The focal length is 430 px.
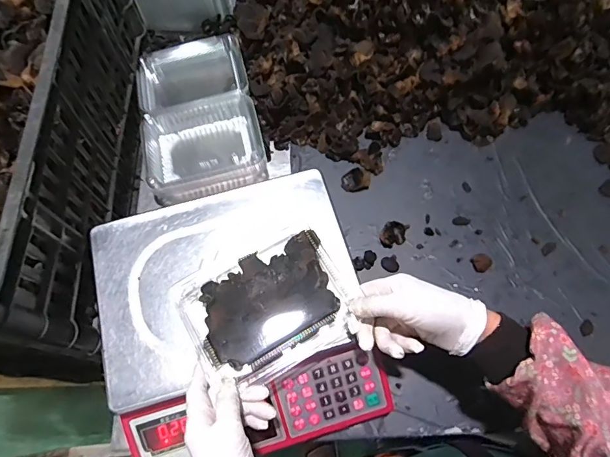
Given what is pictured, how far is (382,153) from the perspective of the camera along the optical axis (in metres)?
0.682

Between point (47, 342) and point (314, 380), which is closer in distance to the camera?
point (47, 342)

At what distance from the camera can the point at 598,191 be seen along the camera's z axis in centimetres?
65.2

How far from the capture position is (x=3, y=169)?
413 mm

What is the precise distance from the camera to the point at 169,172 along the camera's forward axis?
2.118 feet

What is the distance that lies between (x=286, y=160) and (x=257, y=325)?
316mm

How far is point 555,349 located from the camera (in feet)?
1.252

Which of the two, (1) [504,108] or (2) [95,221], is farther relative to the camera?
(1) [504,108]

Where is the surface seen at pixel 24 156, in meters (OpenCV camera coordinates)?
(-0.264, -0.068, 0.397)

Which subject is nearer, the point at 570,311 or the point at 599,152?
the point at 570,311

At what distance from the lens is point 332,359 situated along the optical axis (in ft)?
1.625

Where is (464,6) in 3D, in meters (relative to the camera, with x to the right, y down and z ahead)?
(0.238, -0.334, 0.645)

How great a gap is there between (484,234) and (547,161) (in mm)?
169

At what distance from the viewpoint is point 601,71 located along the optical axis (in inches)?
25.27

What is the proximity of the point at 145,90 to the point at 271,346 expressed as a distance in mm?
494

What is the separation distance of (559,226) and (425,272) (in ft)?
0.704

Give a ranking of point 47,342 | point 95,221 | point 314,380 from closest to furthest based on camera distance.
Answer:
point 47,342, point 314,380, point 95,221

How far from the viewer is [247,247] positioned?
50.7 centimetres

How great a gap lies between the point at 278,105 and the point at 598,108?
0.495 m

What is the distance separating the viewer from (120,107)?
644mm

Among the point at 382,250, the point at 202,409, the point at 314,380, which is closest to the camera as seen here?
the point at 202,409

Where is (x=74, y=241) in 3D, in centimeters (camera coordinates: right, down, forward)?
(-27.2, 1.6, 49.9)

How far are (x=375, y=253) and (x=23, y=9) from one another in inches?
21.23
